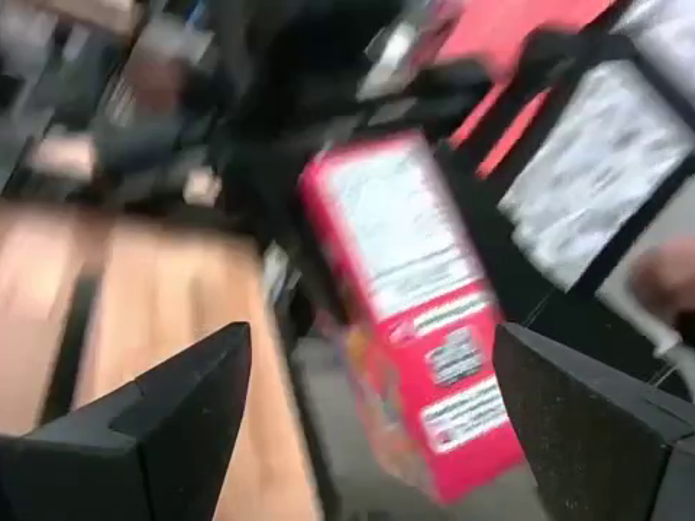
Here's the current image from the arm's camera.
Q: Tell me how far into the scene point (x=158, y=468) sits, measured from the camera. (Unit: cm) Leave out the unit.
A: 6.1
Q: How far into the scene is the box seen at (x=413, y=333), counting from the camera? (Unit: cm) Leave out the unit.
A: 16.8
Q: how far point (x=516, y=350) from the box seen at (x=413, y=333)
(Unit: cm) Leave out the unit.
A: 7.4
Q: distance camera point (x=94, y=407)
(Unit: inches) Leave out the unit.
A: 2.5
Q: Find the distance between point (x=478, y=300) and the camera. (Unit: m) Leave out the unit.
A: 0.176
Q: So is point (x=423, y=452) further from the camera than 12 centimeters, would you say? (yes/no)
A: yes
